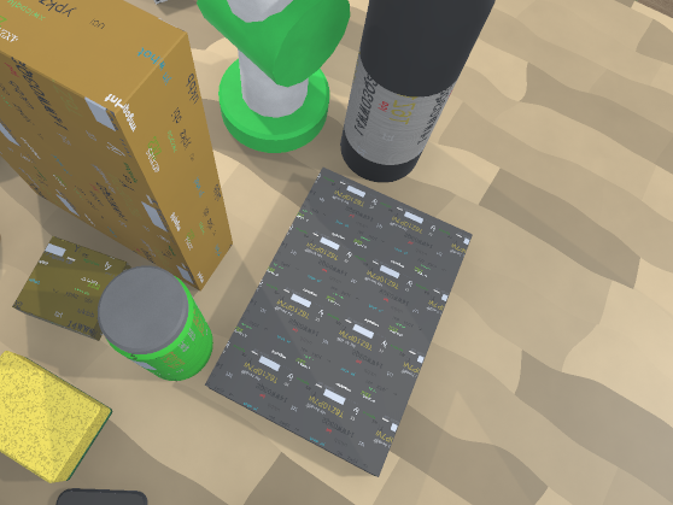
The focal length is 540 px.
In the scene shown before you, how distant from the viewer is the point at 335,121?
0.604 metres

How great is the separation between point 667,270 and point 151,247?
1.684 ft

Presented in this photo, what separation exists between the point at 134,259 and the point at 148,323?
18.9 centimetres

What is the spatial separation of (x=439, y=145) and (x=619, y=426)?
0.321 meters

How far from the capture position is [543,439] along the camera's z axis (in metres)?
0.514

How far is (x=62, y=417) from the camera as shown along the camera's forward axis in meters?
0.440

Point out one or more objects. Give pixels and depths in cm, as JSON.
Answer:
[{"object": "box", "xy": [69, 287], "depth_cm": 48.5}, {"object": "bottle", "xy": [421, 27], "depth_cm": 36.6}, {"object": "book", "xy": [343, 319], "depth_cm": 50.4}]

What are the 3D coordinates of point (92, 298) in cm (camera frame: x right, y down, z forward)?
(-22.1, 4.1, 48.4)

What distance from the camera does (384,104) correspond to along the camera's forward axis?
1.498 feet

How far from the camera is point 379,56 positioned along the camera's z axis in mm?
413

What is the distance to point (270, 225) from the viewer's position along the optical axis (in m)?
0.555

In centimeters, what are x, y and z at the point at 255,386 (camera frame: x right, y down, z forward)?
(-7.1, 11.5, 47.7)

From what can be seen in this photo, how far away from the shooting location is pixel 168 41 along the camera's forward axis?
0.255m

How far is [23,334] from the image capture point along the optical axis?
495mm
